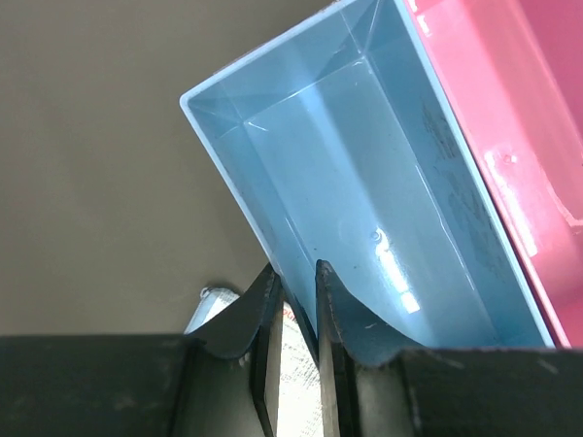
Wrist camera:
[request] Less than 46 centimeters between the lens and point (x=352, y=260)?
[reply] Yep
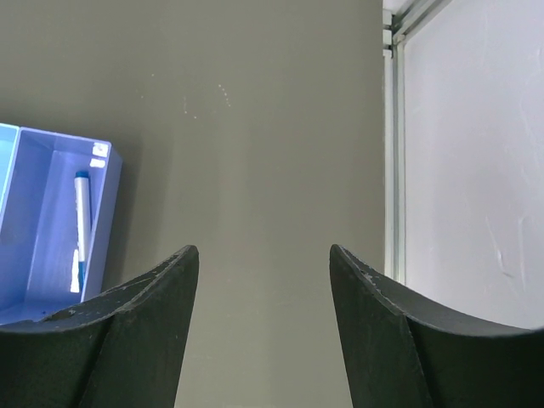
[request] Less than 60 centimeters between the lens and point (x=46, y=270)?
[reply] Yep
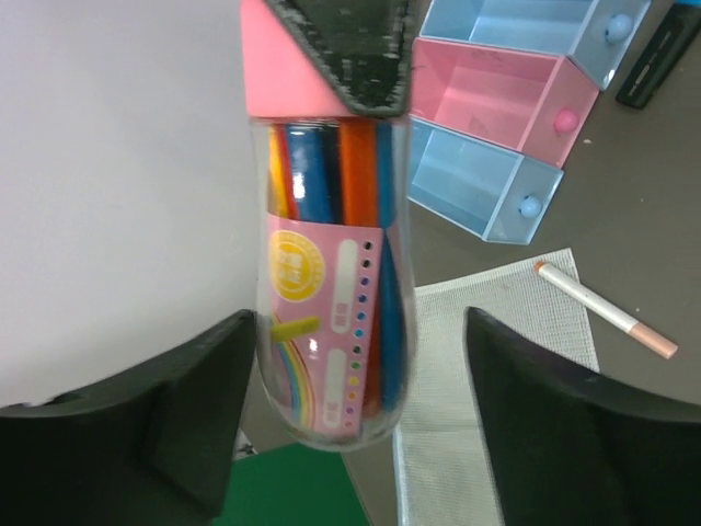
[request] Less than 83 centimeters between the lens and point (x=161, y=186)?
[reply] Yep
